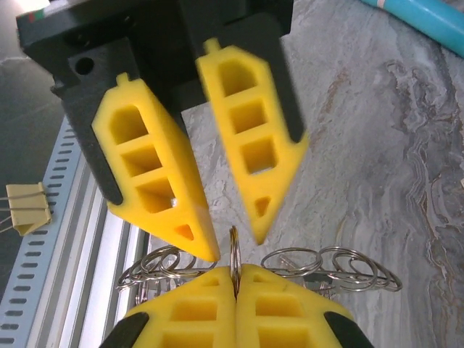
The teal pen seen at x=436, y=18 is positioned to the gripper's right.
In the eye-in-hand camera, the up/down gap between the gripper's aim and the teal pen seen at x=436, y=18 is 9.6 cm up.
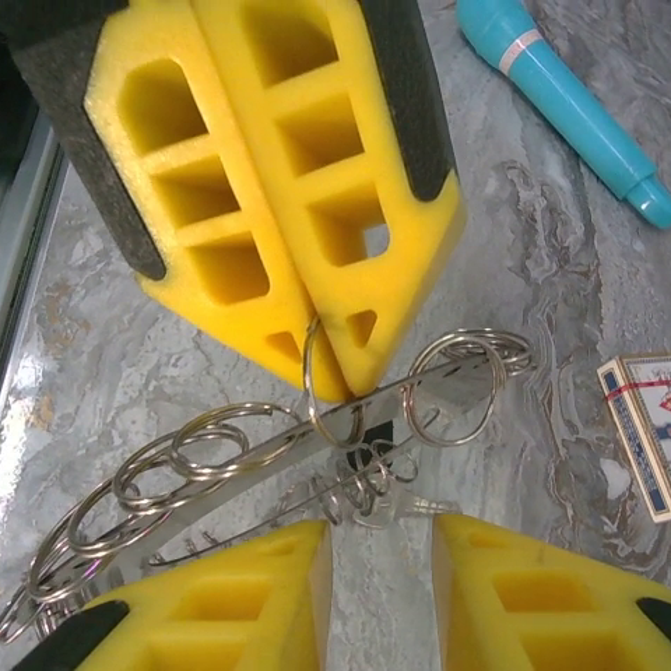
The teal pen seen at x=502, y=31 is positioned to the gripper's right.
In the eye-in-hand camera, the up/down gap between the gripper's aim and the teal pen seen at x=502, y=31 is 10.5 cm up.
